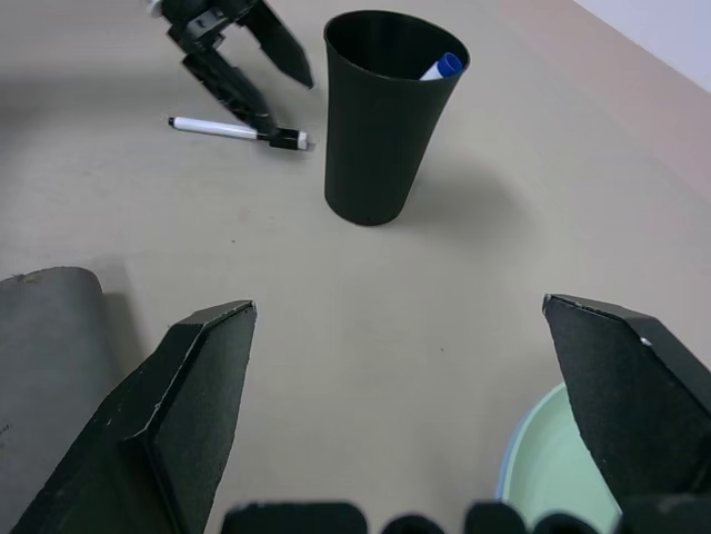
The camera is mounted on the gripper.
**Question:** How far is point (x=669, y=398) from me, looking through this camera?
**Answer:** 6.5 centimeters

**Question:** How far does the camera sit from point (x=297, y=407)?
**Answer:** 20.9 centimeters

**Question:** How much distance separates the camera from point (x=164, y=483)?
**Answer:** 6.1 centimeters

